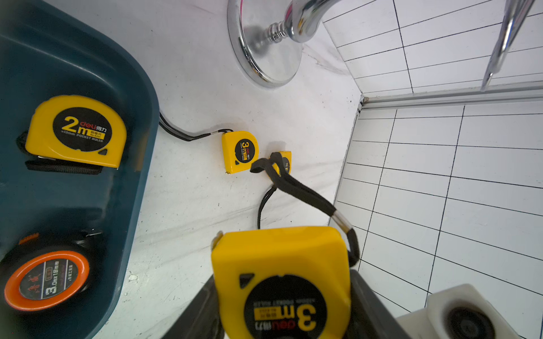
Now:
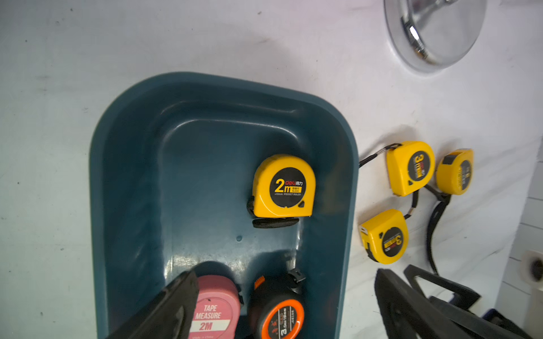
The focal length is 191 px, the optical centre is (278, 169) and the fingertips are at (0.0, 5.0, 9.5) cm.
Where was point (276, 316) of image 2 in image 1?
[39, 270]
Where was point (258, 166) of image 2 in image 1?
[47, 101]
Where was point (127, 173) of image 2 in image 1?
out of view
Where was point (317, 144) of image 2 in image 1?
[135, 101]
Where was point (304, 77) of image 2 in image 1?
[133, 38]
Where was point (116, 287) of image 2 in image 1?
out of view
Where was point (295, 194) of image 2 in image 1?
[95, 139]
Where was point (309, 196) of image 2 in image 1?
[115, 146]
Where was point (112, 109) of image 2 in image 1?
out of view
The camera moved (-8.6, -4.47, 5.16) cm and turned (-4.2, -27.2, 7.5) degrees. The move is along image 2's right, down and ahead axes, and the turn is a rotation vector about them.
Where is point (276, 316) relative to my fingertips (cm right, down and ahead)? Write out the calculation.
In image 1: (39, 270)
Lens distortion: small
With the camera's turn undone = (39, 270) rotated by (4.2, 27.2, -7.5) degrees = (204, 241)
Parallax in y = 241 - 316 = -75 px
Pixels from centre = 241 - 169 = 72 px
Depth = (focal length * move down - pixels from centre * move ahead) / parallax = (191 * (-4.47) - 72 * 5.16) / (-75) = (-853.77 - 371.52) / (-75) = -1225.29 / (-75) = 16.3 cm
Right of the camera: about -0.2 cm
Down from the camera: about 11.8 cm
From the fingertips = (right, down, depth) - fingertips = (-0.2, 11.8, 16.3) - (0.0, 5.0, 9.5) = (-0.2, 6.8, 6.8) cm
Between the fingers? no
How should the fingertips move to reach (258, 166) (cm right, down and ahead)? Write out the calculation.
In image 1: (47, 101)
Lens distortion: small
With the camera's turn undone = (47, 101) rotated by (4.2, 27.2, -7.5) degrees = (189, 126)
Parallax in x = 189 - 258 = -69 px
Pixels from centre = 189 - 278 = -89 px
Depth = (focal length * move right - pixels from centre * move ahead) / parallax = (191 * (-8.6) - (-89) * 5.16) / (-69) = (-1642.6 - (-459.24)) / (-69) = -1183.36 / (-69) = 17.2 cm
Right of the camera = (x - centre x) * depth / focal length = (258 - 278) * 17.2 / 191 = -1.8 cm
Down from the camera = (y - centre y) * depth / focal length = (166 - 169) * 17.2 / 191 = -0.3 cm
From the fingertips = (right, down, depth) - fingertips = (-1.8, -0.3, 17.2) - (0.0, 5.0, 9.5) = (-1.8, -5.3, 7.7) cm
Between the fingers? no
